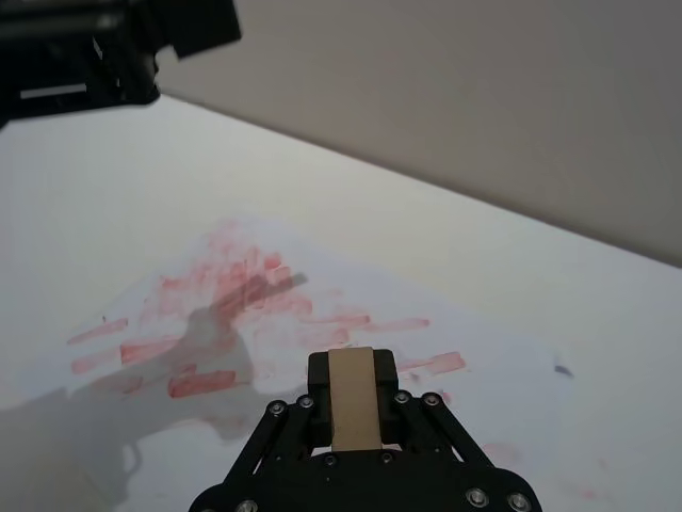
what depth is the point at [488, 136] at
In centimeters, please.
34.5 centimeters.
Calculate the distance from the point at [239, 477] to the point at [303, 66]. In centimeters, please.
39.0 centimeters.
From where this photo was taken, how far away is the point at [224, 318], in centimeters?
28.9 centimeters.
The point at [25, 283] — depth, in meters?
0.334 meters.
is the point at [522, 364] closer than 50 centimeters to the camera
Yes.
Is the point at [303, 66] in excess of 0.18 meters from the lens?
Yes.
